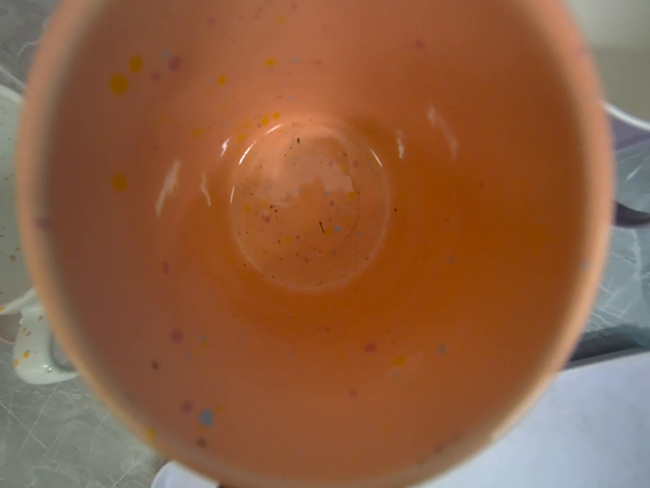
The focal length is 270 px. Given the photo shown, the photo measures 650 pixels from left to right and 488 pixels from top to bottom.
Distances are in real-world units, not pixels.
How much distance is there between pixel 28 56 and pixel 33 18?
28 millimetres

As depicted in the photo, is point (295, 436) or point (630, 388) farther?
point (630, 388)

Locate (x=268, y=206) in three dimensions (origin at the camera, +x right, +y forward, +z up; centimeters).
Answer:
(-2.6, 12.1, 1.6)

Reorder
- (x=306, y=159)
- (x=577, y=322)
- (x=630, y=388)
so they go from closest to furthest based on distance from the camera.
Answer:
1. (x=577, y=322)
2. (x=306, y=159)
3. (x=630, y=388)

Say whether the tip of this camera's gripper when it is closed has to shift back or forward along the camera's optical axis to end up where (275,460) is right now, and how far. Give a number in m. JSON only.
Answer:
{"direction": "back", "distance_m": 0.041}

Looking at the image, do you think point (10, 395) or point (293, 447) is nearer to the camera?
point (293, 447)

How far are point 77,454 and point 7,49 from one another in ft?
1.011

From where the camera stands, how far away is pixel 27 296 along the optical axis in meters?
0.102

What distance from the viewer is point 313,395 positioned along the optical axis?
0.233 feet

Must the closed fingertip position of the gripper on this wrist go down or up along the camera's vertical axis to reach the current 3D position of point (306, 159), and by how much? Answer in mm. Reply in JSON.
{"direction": "up", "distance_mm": 84}

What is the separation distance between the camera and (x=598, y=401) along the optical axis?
0.201 m

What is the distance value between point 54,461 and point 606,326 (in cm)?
42.7

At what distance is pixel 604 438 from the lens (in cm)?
20.2

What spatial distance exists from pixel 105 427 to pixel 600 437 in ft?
1.184

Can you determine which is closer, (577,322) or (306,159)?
(577,322)

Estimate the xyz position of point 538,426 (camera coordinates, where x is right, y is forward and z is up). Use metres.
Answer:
(0.146, 0.202, -0.117)

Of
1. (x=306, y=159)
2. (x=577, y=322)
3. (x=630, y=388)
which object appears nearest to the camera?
(x=577, y=322)

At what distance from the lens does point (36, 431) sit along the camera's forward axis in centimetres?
20.9

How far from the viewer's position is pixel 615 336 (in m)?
0.202

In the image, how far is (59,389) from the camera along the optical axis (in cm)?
20.7

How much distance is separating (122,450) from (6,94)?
239 millimetres

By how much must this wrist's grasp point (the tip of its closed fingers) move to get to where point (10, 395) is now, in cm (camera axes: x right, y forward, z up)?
(-25.0, 11.3, -6.8)

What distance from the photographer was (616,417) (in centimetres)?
20.1

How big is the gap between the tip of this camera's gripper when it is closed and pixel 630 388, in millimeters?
239

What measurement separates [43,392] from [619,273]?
17.20 inches

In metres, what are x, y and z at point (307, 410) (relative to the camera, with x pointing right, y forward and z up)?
(-0.004, 0.066, -0.037)

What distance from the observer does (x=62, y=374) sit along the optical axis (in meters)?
0.116
